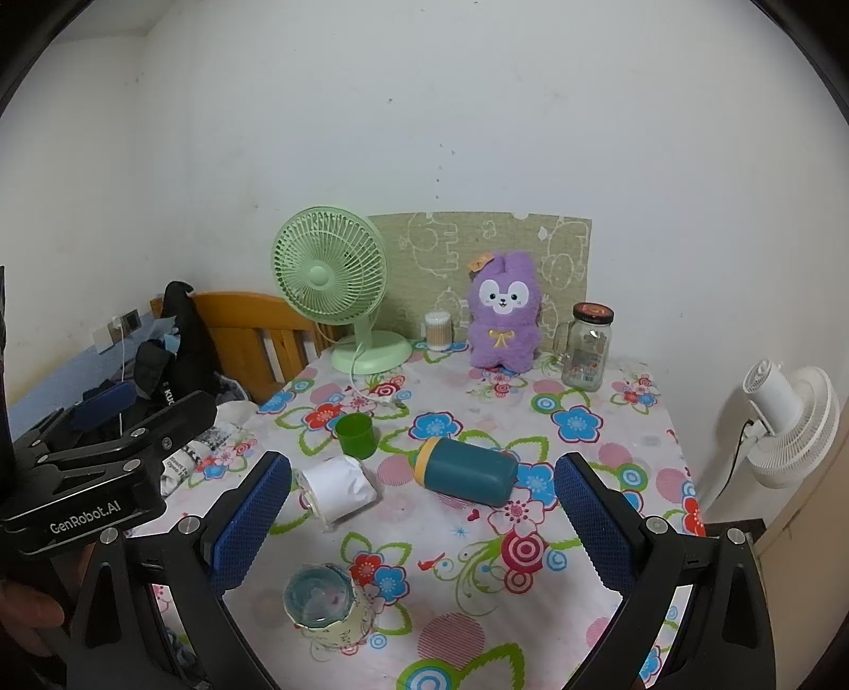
In a mirror-image copy of this photo, is the purple plush toy to the right or left of the green fan?
A: left B: right
A: left
Using only one horizontal arrow key, which one, right or left, walks a crosshair from the purple plush toy onto the green fan?
A: right B: left
B: left
